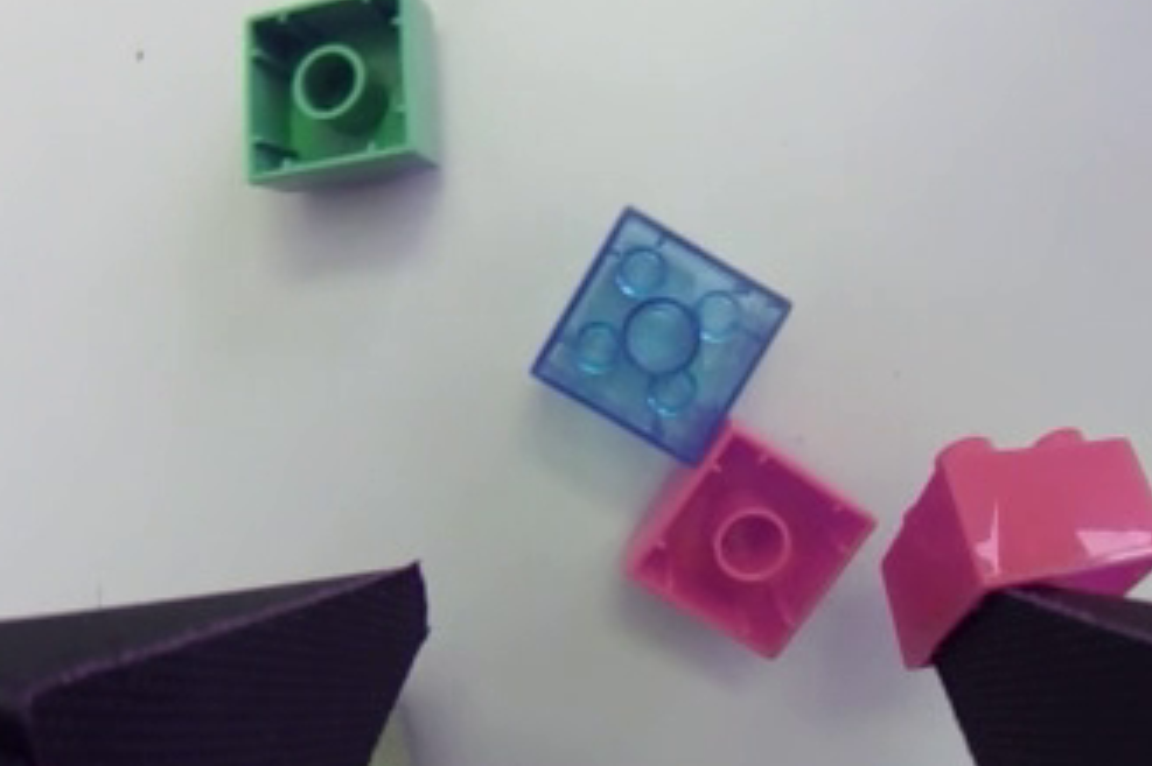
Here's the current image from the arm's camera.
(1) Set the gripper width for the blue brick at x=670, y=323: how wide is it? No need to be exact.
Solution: 31 mm
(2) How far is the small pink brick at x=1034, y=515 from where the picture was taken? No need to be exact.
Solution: 91 mm
